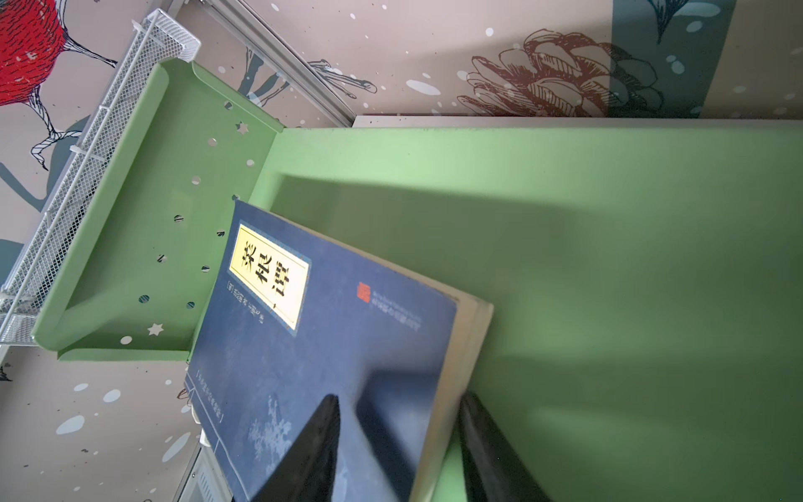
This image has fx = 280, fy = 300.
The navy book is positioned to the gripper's left.
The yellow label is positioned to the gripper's left.
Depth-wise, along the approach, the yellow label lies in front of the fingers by 72 mm.
